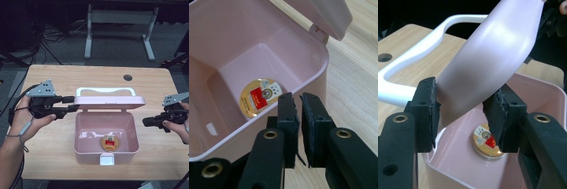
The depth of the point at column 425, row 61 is 51.0 centimetres.
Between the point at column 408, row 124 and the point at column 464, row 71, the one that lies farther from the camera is the point at column 464, row 71.
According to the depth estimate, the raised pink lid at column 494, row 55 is 8.7 centimetres from the camera.
